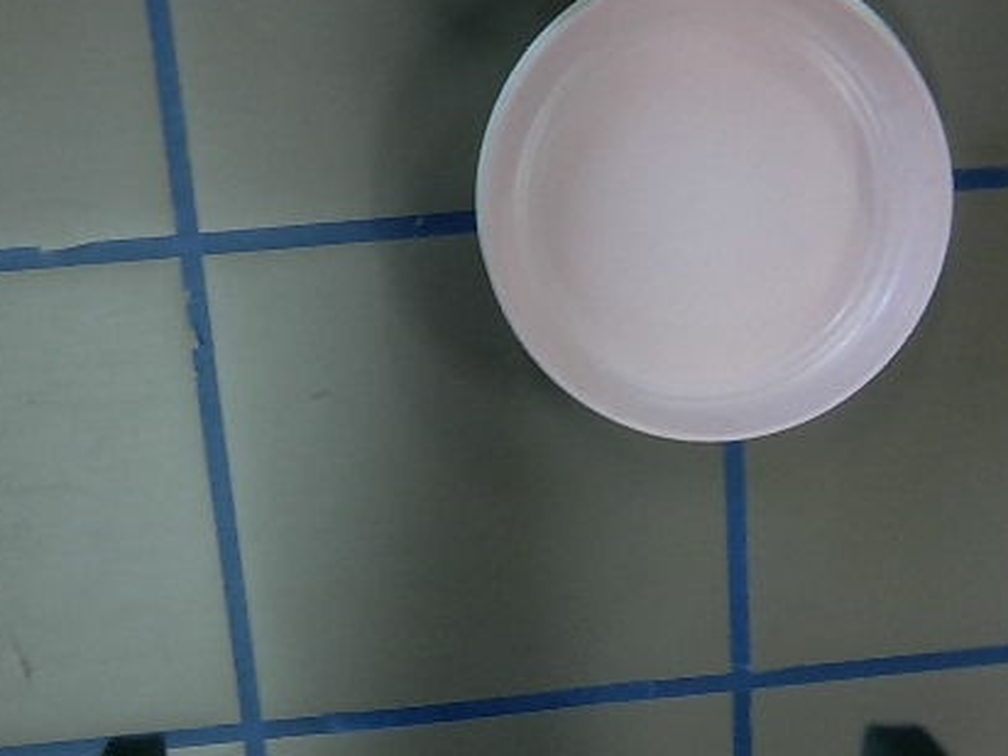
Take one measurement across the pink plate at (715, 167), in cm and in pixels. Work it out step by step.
Physical size ~ 20.5 cm
Edges: (501, 304), (928, 91)
Size in pixels = sqrt((928 - 501)**2 + (304 - 91)**2) = 477 px
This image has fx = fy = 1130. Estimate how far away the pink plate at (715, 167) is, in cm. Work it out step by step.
Depth = focal length * physical size / size in pixels = 1130 * 20.5 / 477 = 48.6 cm
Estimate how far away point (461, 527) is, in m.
0.542
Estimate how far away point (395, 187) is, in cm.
50.4
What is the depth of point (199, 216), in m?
0.502
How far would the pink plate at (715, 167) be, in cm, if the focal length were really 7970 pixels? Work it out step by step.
Depth = focal length * physical size / size in pixels = 7970 * 20.5 / 477 = 342.5 cm
